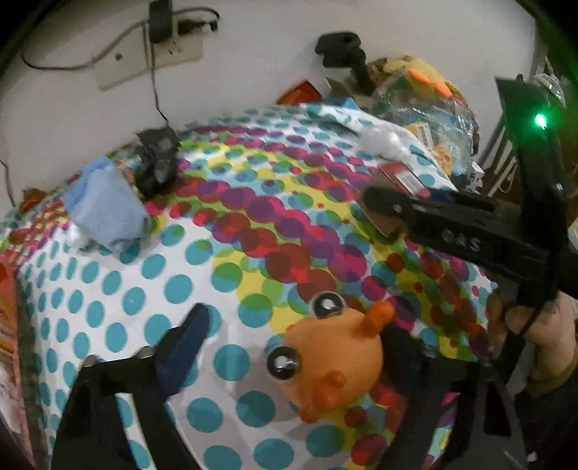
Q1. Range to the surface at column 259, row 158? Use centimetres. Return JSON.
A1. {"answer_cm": 25.2}

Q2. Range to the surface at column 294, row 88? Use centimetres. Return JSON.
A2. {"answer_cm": 34.6}

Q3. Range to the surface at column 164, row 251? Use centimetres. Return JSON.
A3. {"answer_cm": 17.1}

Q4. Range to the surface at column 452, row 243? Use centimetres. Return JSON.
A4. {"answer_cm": 8.7}

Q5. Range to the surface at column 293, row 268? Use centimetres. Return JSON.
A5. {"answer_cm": 16.9}

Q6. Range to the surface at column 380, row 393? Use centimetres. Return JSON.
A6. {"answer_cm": 11.5}

